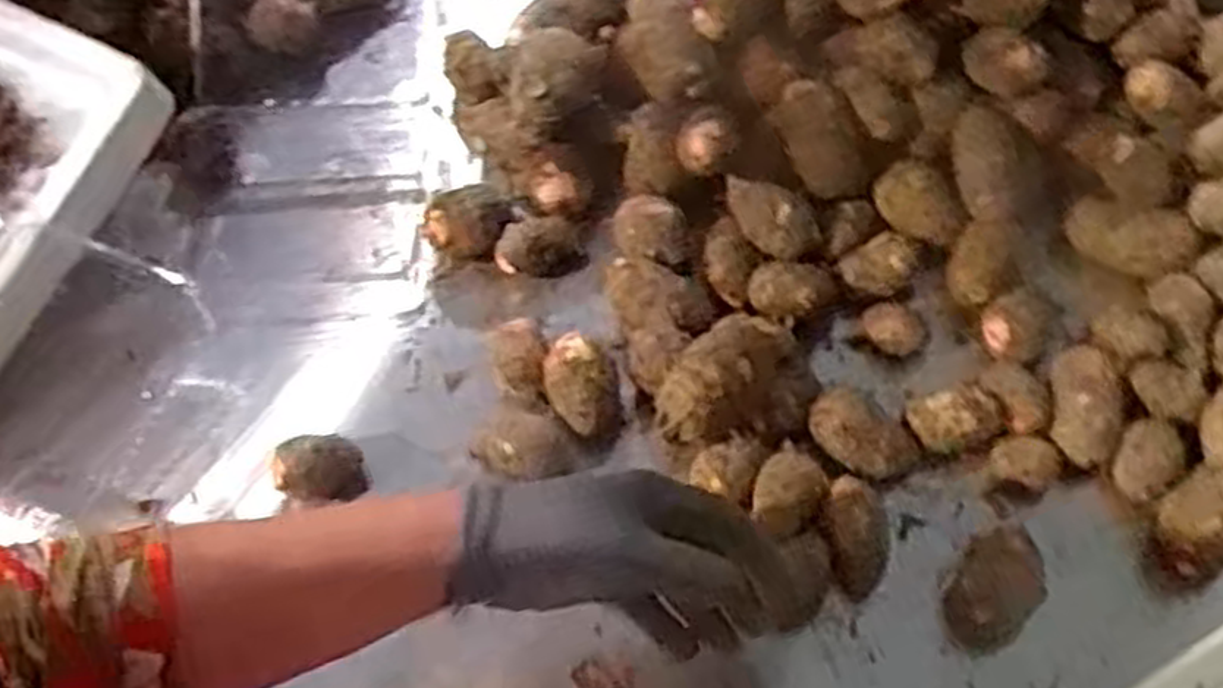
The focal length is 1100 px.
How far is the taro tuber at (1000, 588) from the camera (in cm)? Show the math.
Edge pixels: (994, 526), (993, 651)
Actual size ≈ 7.0 cm
Size in the image = √((994 − 993)² + (651 − 526)²) = 125 px
Depth = focal length × actual size ÷ size in the image = 1100 × 7.0 ÷ 125 = 61.6 cm
